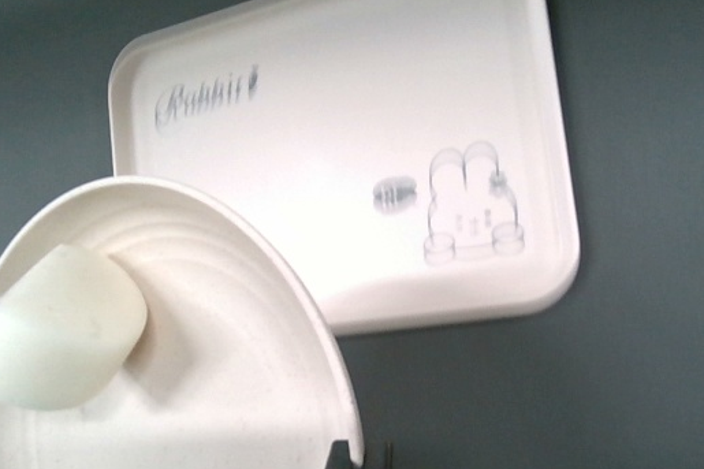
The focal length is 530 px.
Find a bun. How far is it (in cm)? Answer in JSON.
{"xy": [55, 327], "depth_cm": 17.5}
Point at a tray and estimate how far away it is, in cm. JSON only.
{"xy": [356, 142], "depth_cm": 33.6}
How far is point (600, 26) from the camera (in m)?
0.299
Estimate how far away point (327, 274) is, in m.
0.338
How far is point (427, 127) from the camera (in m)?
0.323
